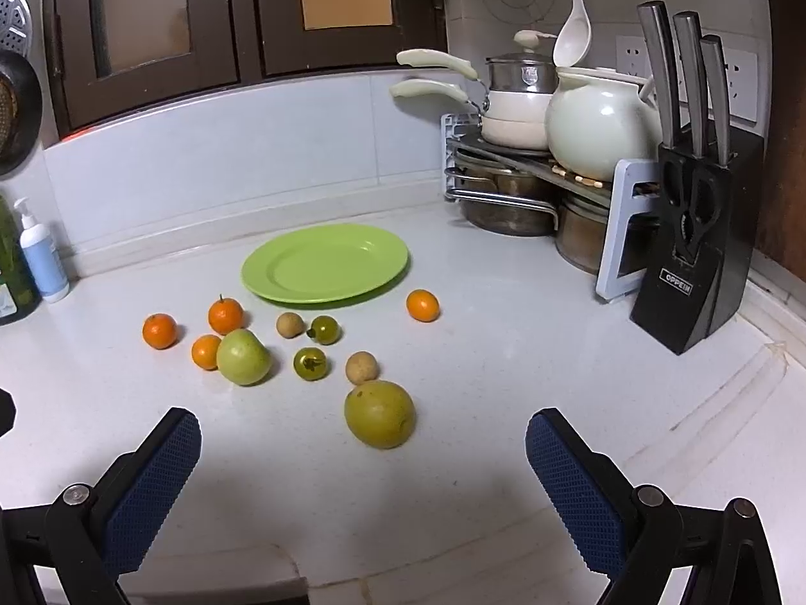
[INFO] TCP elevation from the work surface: 14.4 cm.
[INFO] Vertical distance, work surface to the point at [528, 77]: 24.4 cm.
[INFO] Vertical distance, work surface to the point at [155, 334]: 2.3 cm.
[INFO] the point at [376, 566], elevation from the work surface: 0.0 cm.
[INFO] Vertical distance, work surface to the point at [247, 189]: 8.0 cm.
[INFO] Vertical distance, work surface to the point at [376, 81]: 23.6 cm.
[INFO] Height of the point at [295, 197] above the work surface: 5.0 cm.
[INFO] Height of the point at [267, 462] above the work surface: 0.0 cm.
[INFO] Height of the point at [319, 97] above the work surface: 21.7 cm.
